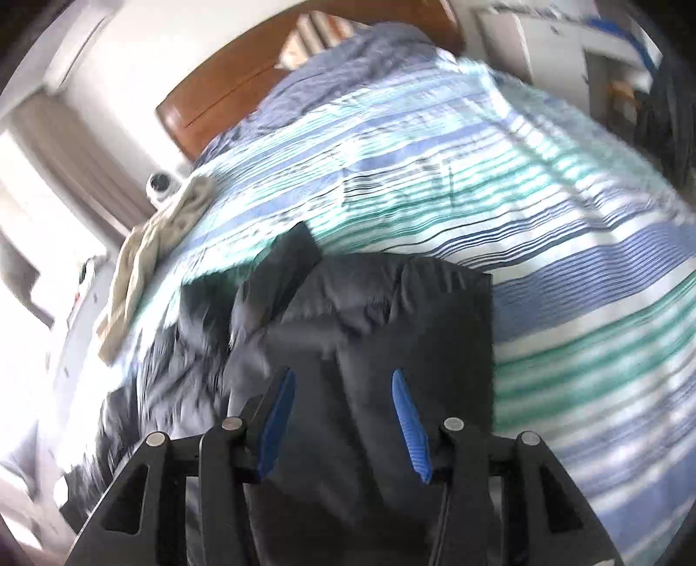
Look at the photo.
What's the range from the camera to the spot at pixel <343, 393> in millimeters?
178
What distance separates the spot at pixel <289, 96> from the camera in millimeters?
933
What distance separates the spot at pixel <347, 315> from the camera in millimeters?
224
Estimate how far from the lens the spot at pixel <185, 116> is. (Unit: millimeters)
1153
Is the spot at pixel <249, 173> farther from the camera than the spot at pixel <549, 174>?
Yep.
